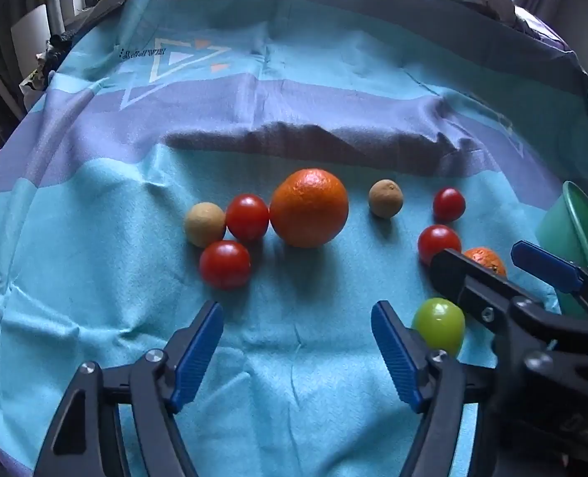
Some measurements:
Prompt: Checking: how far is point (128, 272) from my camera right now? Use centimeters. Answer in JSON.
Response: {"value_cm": 10.6}

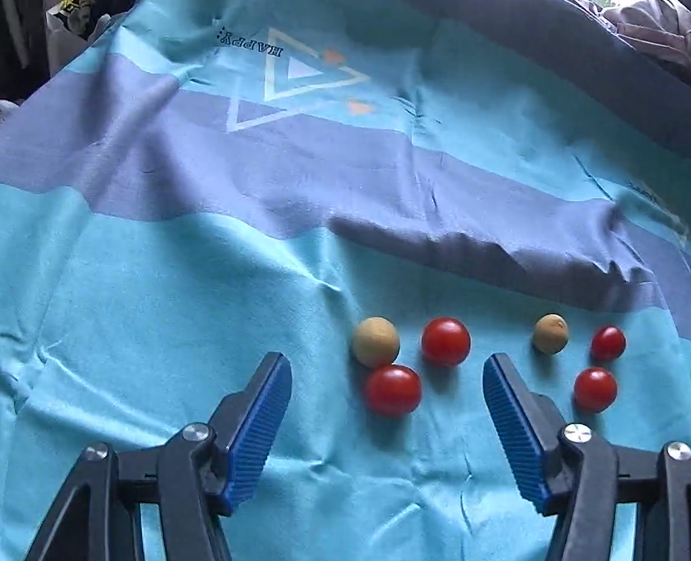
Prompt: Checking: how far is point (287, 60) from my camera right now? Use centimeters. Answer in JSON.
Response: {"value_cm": 36.2}

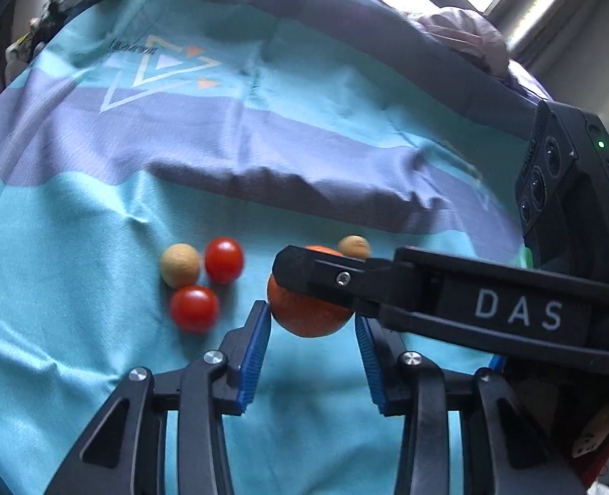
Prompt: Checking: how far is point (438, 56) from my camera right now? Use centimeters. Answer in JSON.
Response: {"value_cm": 40.9}

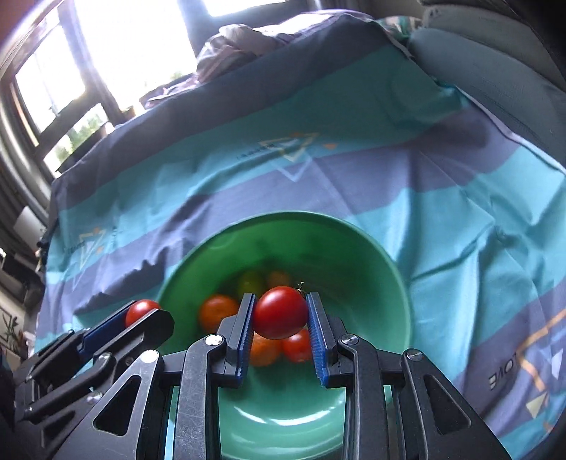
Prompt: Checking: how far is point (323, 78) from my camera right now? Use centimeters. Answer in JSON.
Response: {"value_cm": 41.6}

